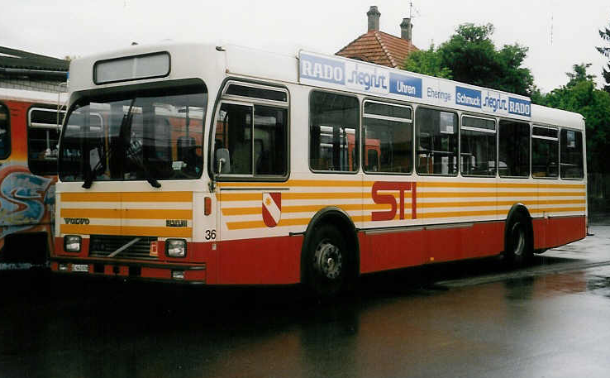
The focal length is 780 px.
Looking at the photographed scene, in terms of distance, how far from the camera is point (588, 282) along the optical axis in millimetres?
11766

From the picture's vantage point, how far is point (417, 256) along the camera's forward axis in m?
11.1

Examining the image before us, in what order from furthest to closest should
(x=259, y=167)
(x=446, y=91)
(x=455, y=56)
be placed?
(x=455, y=56), (x=446, y=91), (x=259, y=167)

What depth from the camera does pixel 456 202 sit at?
1201cm

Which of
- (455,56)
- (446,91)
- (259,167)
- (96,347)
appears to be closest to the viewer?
(96,347)

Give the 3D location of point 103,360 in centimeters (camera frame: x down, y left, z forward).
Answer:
(144, 169, 661)

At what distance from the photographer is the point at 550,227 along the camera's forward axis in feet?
48.3

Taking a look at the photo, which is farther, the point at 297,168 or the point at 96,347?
the point at 297,168

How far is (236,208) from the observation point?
8106 millimetres

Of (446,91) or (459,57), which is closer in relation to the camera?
(446,91)

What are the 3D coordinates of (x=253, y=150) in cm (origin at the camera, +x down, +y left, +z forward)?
(-42, 55, 836)

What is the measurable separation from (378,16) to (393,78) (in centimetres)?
3304

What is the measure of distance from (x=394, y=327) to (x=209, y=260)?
203 cm

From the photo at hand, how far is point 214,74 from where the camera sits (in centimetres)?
790

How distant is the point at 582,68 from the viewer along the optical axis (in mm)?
41038

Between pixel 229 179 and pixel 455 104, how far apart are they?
5.28m

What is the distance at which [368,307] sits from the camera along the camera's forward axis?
9.40 metres

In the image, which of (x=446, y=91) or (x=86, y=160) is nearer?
(x=86, y=160)

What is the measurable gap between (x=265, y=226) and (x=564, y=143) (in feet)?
29.0

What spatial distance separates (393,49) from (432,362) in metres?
31.2

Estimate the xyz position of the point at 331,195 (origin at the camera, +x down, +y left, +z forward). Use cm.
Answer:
(8, -31, 944)

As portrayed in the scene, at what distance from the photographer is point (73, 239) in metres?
8.56

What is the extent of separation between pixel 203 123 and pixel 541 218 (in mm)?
8638
